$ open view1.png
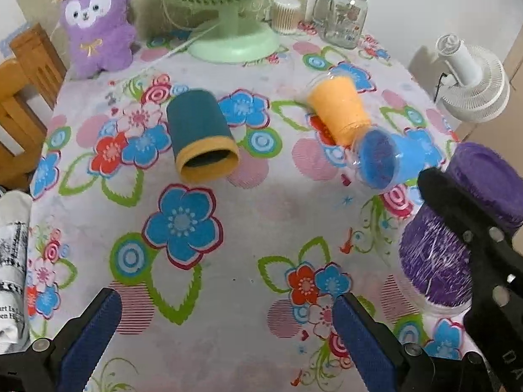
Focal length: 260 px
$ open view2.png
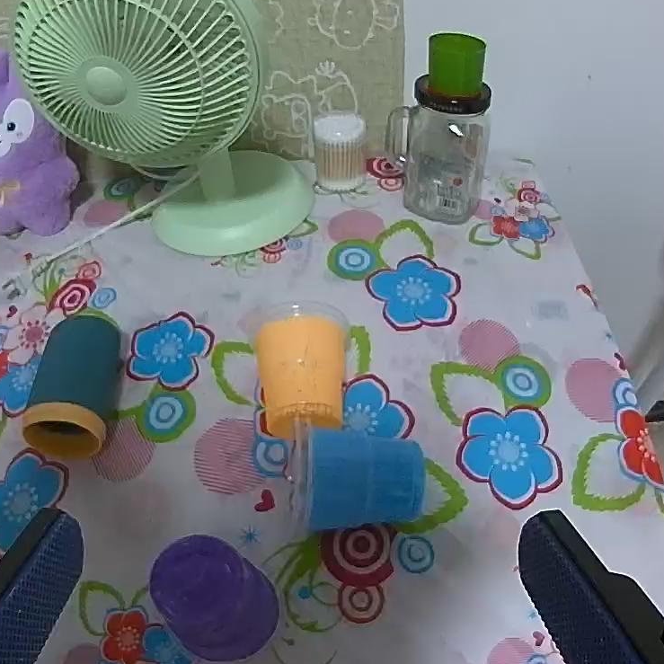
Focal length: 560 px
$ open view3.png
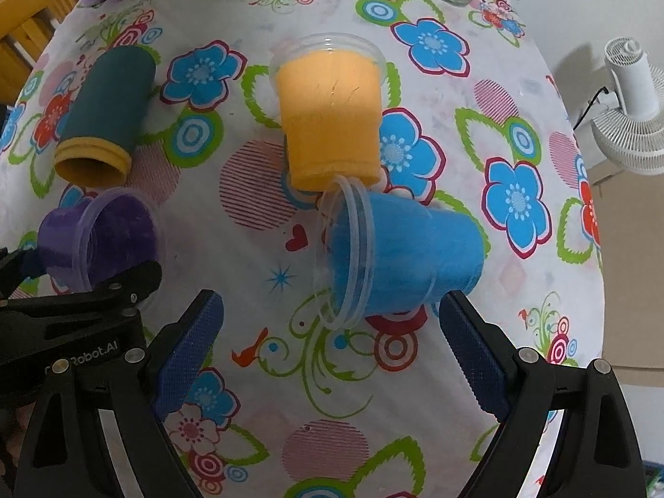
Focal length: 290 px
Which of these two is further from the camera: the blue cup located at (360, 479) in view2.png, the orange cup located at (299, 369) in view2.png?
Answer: the orange cup
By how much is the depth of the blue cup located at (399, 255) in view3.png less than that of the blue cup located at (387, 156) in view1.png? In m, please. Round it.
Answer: 0.12 m
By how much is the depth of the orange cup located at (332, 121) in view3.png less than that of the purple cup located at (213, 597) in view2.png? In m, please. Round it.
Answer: 0.11 m
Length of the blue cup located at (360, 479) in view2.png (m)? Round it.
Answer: approximately 0.08 m
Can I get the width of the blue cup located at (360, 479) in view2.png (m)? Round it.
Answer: approximately 0.06 m
